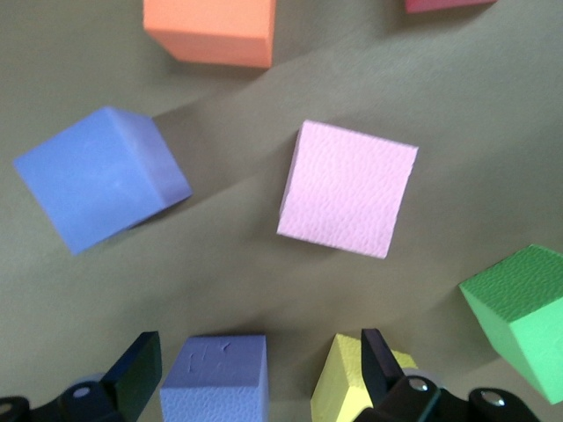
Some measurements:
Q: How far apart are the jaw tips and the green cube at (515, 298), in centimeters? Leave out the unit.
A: 15.8
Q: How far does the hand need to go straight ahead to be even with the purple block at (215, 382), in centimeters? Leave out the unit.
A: 4.0
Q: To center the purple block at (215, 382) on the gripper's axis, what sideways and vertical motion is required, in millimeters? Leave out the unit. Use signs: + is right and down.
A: (-31, 51)
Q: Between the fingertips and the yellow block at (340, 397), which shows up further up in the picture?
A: the fingertips
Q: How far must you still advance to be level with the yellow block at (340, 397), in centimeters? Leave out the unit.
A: 3.8
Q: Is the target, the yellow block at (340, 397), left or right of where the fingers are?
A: right
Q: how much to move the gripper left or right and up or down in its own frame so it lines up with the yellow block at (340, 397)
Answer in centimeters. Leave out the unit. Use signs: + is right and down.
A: (4.7, 6.0)
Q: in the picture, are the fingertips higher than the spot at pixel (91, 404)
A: yes
